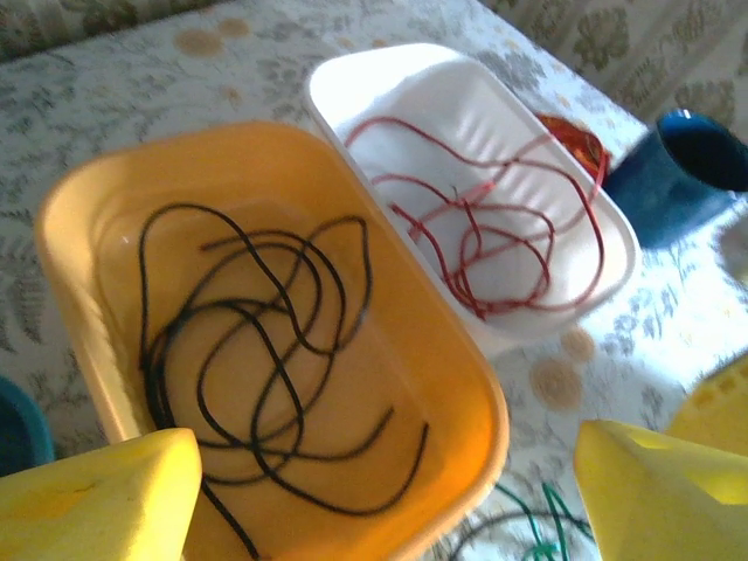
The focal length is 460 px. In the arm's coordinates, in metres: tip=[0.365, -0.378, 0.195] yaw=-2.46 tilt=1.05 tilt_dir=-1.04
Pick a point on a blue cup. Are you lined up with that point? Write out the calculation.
Blue cup: at (678, 164)
Spot straight below the gripper: (307, 525)
Gap right in the image ≈ 0.243 m
Gap up in the image ≈ 0.227 m
Image right, in the arm's axes = (cos(yaw), sin(yaw)) = (cos(-2.46), sin(-2.46)) = (-0.777, -0.630)
Image up, in the arm's axes = (-sin(yaw), cos(yaw)) = (0.630, -0.777)
Move = gap right * image right + gap up * image up = 0.243 * (-0.777, -0.630) + 0.227 * (0.630, -0.777) = (-0.046, -0.329) m
Target = tip + move = (0.365, -0.378) + (-0.046, -0.329) = (0.319, -0.707) m
Length of the move = sqrt((-0.046)^2 + (-0.329)^2) = 0.332 m
Lined up (within 0.02 m)? 0.332 >= 0.02, so no
